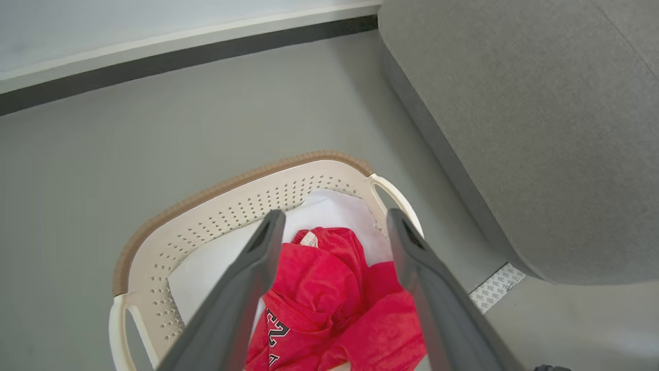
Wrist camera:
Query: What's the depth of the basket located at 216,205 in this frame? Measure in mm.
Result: It's roughly 287 millimetres from the lens.
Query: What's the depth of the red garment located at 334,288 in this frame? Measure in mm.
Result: It's roughly 302 millimetres from the lens.
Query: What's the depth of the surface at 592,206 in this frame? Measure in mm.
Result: It's roughly 269 millimetres from the lens.
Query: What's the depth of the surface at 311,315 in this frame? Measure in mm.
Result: It's roughly 293 millimetres from the lens.
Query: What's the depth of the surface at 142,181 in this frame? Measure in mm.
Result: It's roughly 402 millimetres from the lens.
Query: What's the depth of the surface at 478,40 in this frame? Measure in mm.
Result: It's roughly 311 millimetres from the lens.
